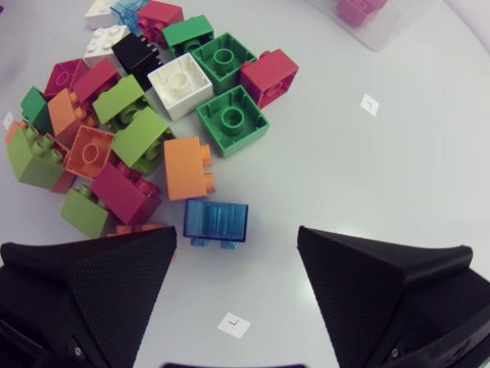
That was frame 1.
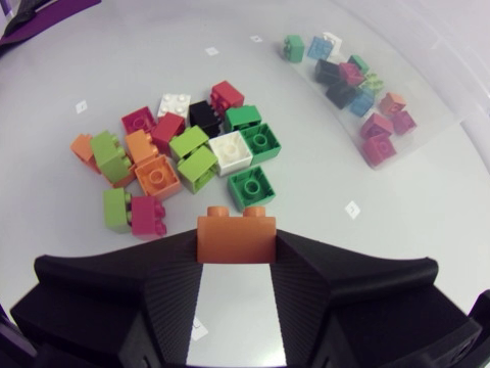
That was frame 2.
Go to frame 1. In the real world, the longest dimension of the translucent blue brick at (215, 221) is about 3 centimeters.
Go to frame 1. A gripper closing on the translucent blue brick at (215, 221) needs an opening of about 2 centimeters.
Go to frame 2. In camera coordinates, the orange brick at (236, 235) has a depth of 9 centimeters.
